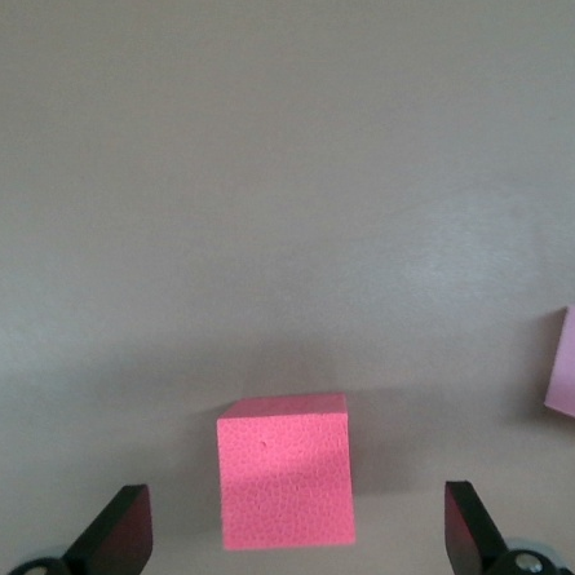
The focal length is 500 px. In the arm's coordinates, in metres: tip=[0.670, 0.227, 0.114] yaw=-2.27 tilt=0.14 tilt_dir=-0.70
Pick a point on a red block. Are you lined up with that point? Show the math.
Red block: pixel (283, 446)
Spot straight below the gripper: (306, 446)
Offset right in the image ≈ -0.010 m
Offset up in the image ≈ 0.001 m
Image right, in the arm's axes = (cos(yaw), sin(yaw)) = (cos(-2.27), sin(-2.27)) = (-0.644, -0.765)
Image up, in the arm's axes = (-sin(yaw), cos(yaw)) = (0.765, -0.644)
Move = offset right × image right + offset up × image up = -0.010 × (-0.644, -0.765) + 0.001 × (0.765, -0.644) = (0.007, 0.007) m
Goal = tip + move = (0.670, 0.227) + (0.007, 0.007) = (0.677, 0.234) m
Distance to move = √(0.007² + 0.007²) = 0.010 m
Lined up (within 0.02 m)? 0.010 < 0.02, so yes
